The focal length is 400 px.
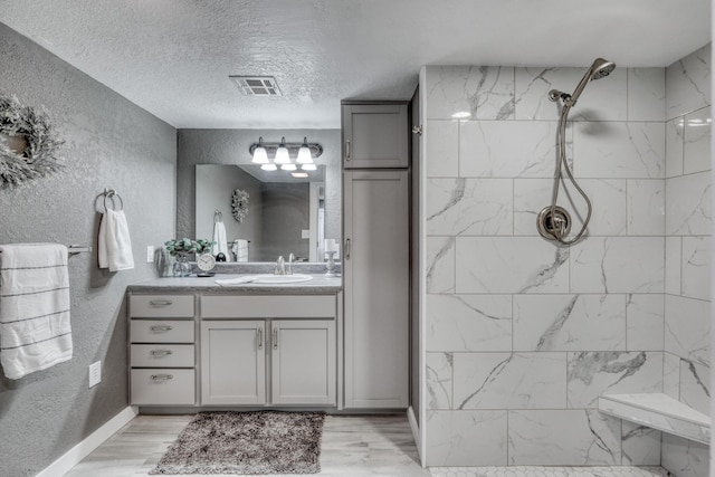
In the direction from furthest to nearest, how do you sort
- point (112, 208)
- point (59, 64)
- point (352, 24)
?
point (112, 208) → point (59, 64) → point (352, 24)

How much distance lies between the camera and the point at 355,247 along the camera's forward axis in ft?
8.90

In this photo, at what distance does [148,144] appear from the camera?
2.95m

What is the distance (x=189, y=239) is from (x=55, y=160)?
1.31 metres

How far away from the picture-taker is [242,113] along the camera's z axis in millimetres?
2938

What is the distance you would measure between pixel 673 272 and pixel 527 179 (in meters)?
0.88

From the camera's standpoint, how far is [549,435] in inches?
84.9

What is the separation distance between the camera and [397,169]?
8.90 ft

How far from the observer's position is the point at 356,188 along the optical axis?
2.72 meters

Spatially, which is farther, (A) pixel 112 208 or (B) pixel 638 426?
(A) pixel 112 208

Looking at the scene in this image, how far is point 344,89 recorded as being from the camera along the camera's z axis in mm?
2500

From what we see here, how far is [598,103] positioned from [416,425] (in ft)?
6.85

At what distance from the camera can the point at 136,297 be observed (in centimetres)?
270

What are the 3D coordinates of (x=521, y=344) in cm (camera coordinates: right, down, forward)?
(87, 57, 216)

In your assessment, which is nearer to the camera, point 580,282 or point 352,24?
point 352,24

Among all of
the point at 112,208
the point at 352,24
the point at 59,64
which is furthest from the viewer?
the point at 112,208

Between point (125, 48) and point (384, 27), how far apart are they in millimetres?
1263

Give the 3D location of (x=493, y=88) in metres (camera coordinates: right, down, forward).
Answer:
(0.72, -0.80, 2.15)

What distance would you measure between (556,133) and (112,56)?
7.67ft

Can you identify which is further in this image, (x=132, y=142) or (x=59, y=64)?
(x=132, y=142)

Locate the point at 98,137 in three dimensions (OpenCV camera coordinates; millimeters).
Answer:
(-1537, -598, 2400)

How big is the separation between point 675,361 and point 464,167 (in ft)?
4.82

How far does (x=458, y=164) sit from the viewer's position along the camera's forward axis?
2.16 m
